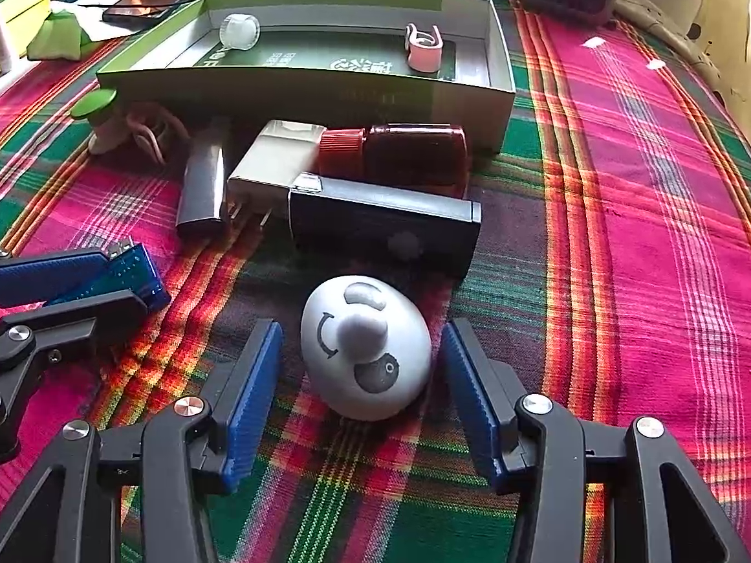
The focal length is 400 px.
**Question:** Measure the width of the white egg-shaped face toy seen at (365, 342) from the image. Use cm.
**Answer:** 3.7 centimeters

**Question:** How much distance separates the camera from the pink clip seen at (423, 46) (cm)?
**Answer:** 22.6 centimeters

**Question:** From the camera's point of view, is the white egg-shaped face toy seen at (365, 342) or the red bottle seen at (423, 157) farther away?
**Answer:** the red bottle

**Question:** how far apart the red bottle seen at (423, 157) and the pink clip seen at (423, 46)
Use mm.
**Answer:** 118 millimeters

